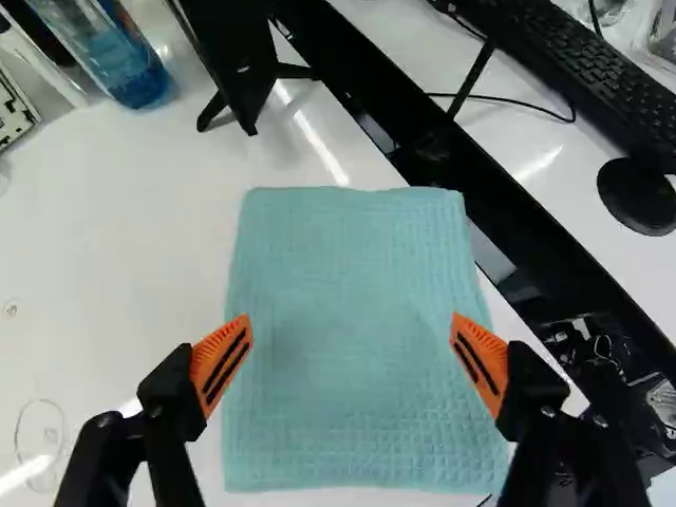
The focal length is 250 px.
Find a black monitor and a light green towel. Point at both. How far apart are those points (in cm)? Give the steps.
Black monitor: at (228, 34), depth ≈ 16.9 cm
Light green towel: at (351, 393), depth ≈ 19.4 cm
Difference across the image ≈ 27.0 cm
Depth difference = 19.4 - 16.9 = 2.5 cm
Straight-line distance = √(difference across the image² + depth difference²) = √(27.0² + 2.5²) = 27.1 cm
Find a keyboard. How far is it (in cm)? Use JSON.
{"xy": [620, 99], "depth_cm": 25.6}
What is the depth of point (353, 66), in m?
0.337
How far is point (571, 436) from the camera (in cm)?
10.0
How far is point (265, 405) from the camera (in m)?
0.192
